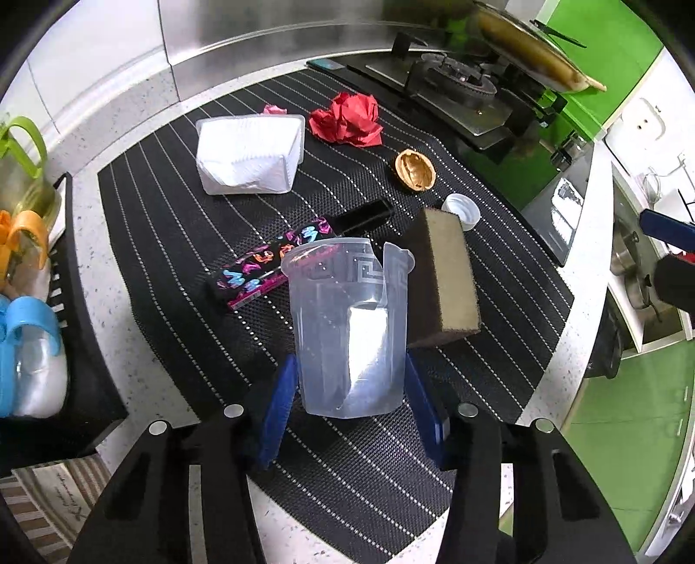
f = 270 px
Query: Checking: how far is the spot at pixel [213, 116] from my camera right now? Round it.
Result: roughly 21cm
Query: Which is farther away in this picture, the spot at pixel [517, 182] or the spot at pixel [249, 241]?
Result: the spot at pixel [517, 182]
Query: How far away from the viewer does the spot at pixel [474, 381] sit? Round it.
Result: roughly 16cm
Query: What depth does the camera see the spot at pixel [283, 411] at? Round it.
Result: roughly 9cm
